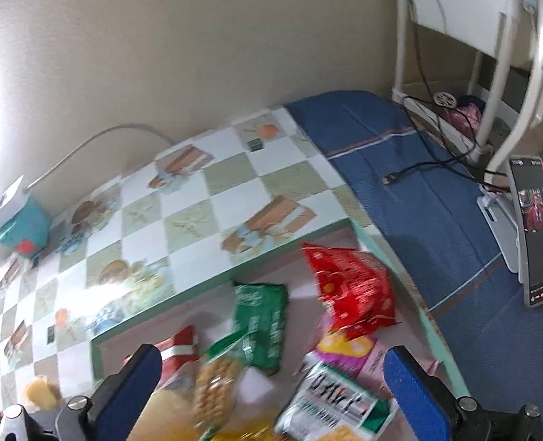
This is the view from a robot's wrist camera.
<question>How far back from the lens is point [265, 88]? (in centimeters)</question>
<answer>41.8 cm</answer>
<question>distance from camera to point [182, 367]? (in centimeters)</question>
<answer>18.4 cm</answer>
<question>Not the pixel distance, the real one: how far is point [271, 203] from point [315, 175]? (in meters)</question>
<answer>0.067 m</answer>
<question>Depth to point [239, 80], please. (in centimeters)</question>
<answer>39.2 cm</answer>
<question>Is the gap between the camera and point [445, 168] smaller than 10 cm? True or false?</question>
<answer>false</answer>
